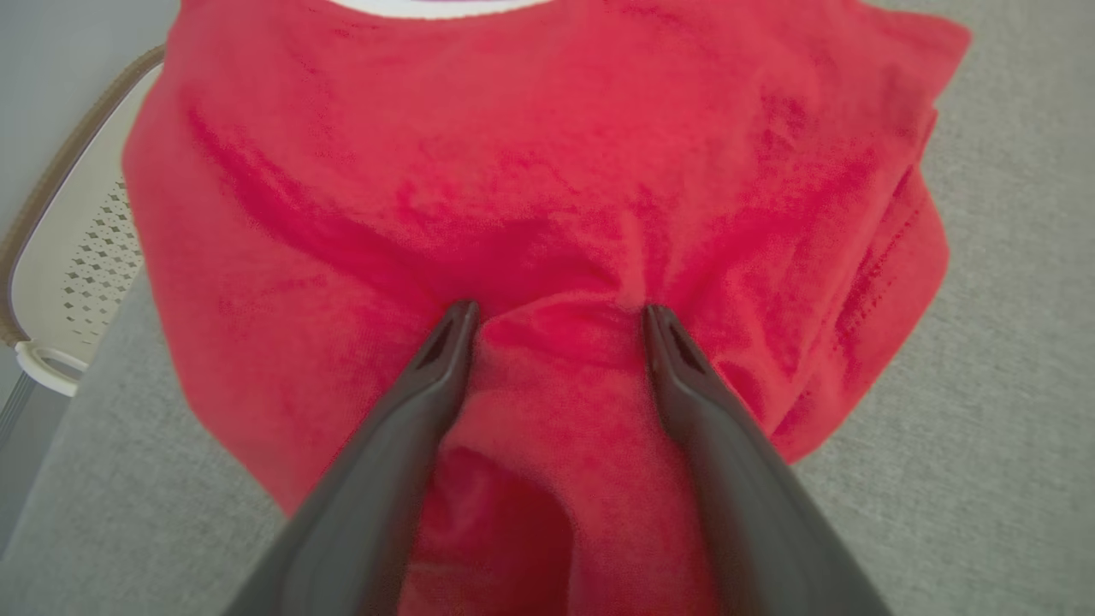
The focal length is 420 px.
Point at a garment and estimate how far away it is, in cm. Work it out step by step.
Location: (663, 204)
Edge pixels: (158, 307), (926, 307)
Size in the image = 926 - 158 = 768 px
True size ≈ 20.0 cm
Depth = focal length · true size / size in the image = 420 · 20.0 / 768 = 10.9 cm
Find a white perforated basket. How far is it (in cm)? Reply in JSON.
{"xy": [89, 266], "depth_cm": 34.5}
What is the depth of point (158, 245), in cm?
10.3
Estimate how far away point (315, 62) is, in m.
0.120
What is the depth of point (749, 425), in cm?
7.2
